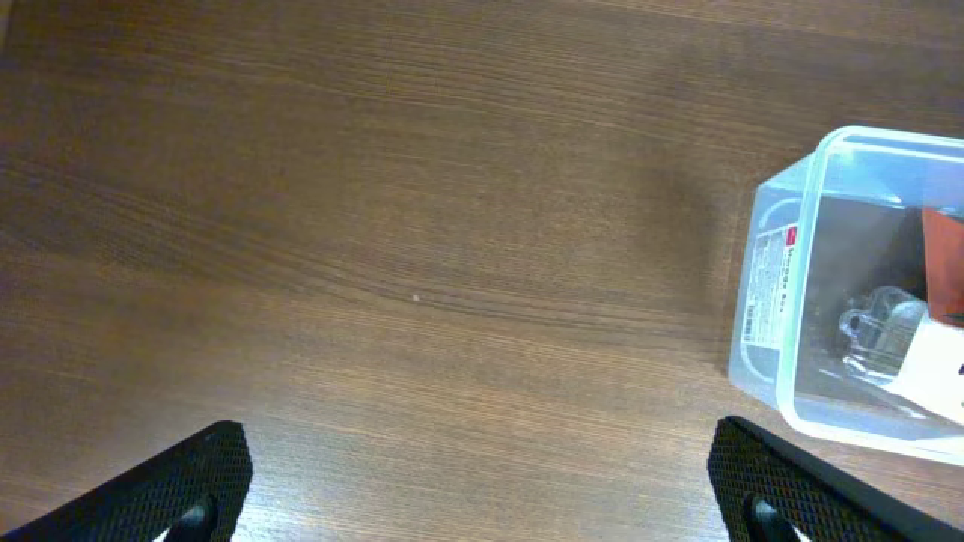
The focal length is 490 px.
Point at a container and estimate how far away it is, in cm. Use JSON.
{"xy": [835, 240], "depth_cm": 38.0}
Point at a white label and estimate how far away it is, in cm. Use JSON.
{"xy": [774, 246], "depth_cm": 32.4}
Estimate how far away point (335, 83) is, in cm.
41.4
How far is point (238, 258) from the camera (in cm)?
40.8
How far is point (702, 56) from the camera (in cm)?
39.8
